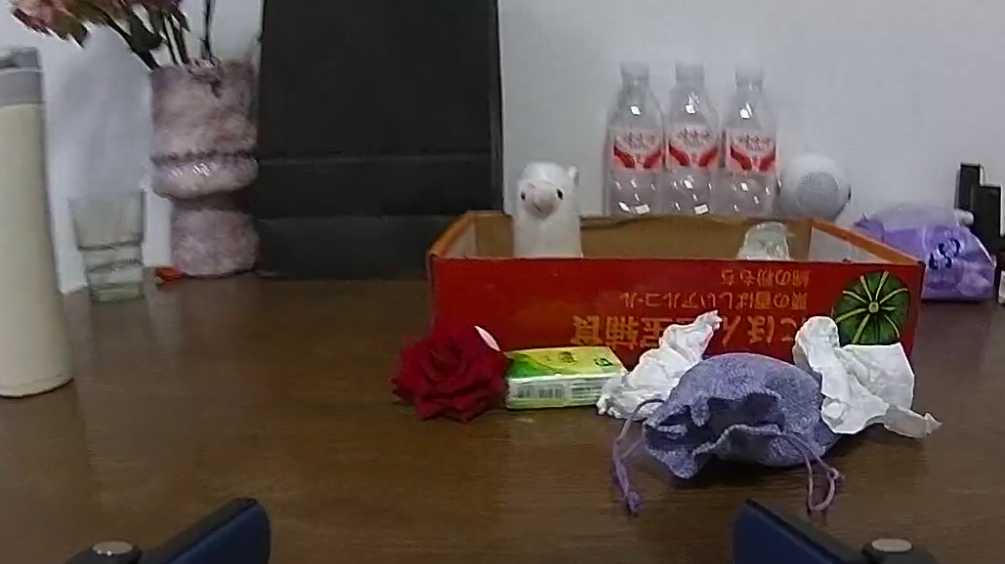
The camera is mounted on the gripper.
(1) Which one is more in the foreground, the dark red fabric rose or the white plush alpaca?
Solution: the dark red fabric rose
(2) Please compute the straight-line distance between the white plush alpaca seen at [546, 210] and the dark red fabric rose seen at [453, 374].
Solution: 0.197 m
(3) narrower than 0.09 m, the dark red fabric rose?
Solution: yes
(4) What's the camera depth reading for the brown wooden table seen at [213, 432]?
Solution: 0.357 m
